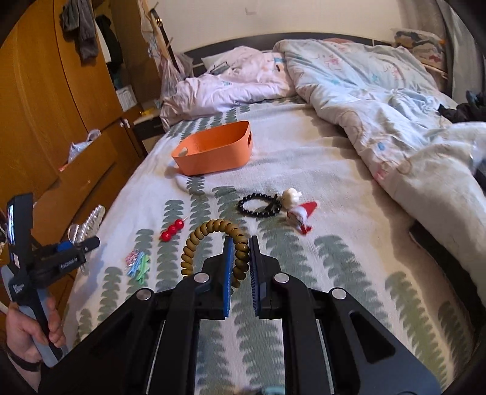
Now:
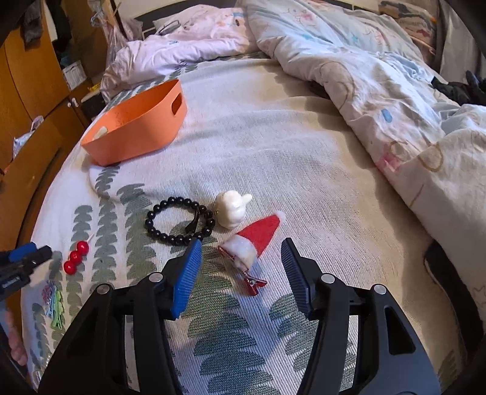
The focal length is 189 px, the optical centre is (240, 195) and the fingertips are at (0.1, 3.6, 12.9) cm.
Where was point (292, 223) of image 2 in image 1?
[323, 207]
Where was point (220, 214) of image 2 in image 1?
[286, 200]
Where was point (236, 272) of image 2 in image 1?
[295, 225]
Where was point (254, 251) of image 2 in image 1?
[306, 214]
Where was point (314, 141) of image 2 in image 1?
[336, 166]
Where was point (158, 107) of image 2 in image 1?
[241, 140]
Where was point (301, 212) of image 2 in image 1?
[328, 202]
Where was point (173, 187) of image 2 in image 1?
[255, 188]
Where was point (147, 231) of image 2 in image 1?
[238, 211]
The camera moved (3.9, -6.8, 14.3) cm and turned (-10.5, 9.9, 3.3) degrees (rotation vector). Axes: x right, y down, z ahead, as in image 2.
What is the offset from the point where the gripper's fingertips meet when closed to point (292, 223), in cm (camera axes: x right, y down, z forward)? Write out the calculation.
In image 1: (323, 207)
Lens distortion: small
With the camera's turn undone = (323, 207) rotated by (10.5, -9.9, -3.3) degrees = (286, 169)
Parallax in y = 169 - 223 = -54 px
Pixels from centre = 169 - 195 = -26 px
Depth = (focal length * move down - pixels from centre * move ahead) / parallax = (189 * (-6.8) - (-26) * 14.3) / (-54) = (-1285.2 - (-371.8)) / (-54) = -913.4 / (-54) = 16.9 cm
Right of the camera ~ 4.9 cm
Down from the camera ~ 2.7 cm
From the fingertips = (right, down, depth) - fingertips = (4.9, 2.7, 16.9) - (0.1, 3.6, 12.9) = (4.8, -0.9, 4.0) cm
Between the fingers? no
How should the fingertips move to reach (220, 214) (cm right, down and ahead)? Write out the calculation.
In image 1: (286, 200)
Lens distortion: small
With the camera's turn undone = (286, 200) rotated by (10.5, -9.9, -3.3) degrees = (252, 164)
Parallax in y = 164 - 214 = -50 px
Pixels from centre = 164 - 195 = -31 px
Depth = (focal length * move down - pixels from centre * move ahead) / parallax = (189 * (-6.8) - (-31) * 14.3) / (-50) = (-1285.2 - (-443.3)) / (-50) = -841.9 / (-50) = 16.8 cm
Right of the camera = (x - centre x) * depth / focal length = (220 - 240) * 16.8 / 189 = -1.8 cm
Down from the camera = (y - centre y) * depth / focal length = (214 - 195) * 16.8 / 189 = 1.7 cm
From the fingertips = (right, down, depth) - fingertips = (-1.8, 1.7, 16.8) - (0.1, 3.6, 12.9) = (-1.9, -1.9, 3.9) cm
Between the fingers? no
